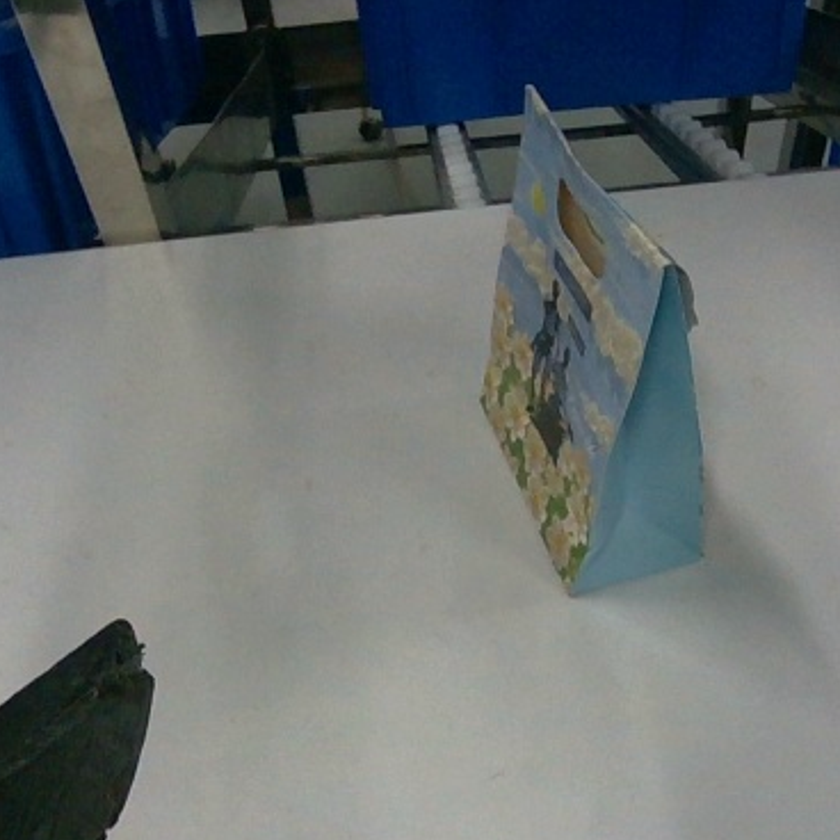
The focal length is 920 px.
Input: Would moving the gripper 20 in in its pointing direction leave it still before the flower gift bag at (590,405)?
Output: No.
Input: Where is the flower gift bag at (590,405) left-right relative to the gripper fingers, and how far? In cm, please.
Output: Right 4.2 cm.
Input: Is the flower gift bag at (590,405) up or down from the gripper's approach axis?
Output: Down.
